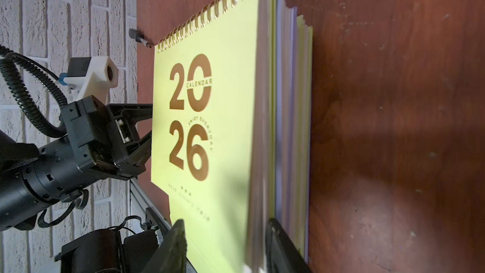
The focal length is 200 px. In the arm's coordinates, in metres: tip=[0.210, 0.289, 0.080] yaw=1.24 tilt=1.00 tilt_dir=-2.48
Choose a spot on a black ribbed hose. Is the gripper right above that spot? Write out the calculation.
Black ribbed hose: at (23, 99)
Going straight down, the gripper lands at: (234, 229)
Error right in the picture ≈ -0.170 m
Error up in the picture ≈ 0.066 m
Picture right, in the arm's axes = (cos(yaw), sin(yaw)) = (cos(1.24), sin(1.24)) = (0.325, 0.946)
Picture up, in the arm's axes = (-sin(yaw), cos(yaw)) = (-0.946, 0.325)
Move = error right * picture right + error up * picture up = -0.170 * (0.325, 0.946) + 0.066 * (-0.946, 0.325) = (-0.118, -0.139) m
New position = tip + move = (0.210, 0.289) + (-0.118, -0.139) = (0.092, 0.150) m
Length of the move = sqrt((-0.118)^2 + (-0.139)^2) = 0.182 m
Lined up (within 0.02 m)? 0.182 >= 0.02, so no
